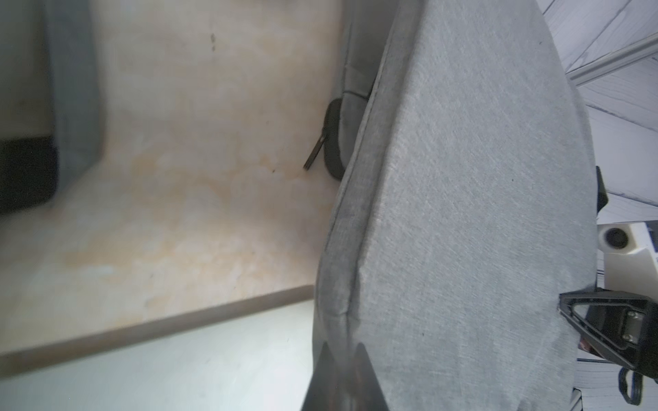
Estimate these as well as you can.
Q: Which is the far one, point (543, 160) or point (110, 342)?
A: Comparing how far point (543, 160) and point (110, 342) are from the camera, the farther is point (543, 160).
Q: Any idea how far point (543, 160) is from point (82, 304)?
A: The segment joining point (543, 160) and point (82, 304) has a length of 335 mm.
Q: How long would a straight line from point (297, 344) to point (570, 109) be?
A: Point (297, 344) and point (570, 109) are 320 mm apart.
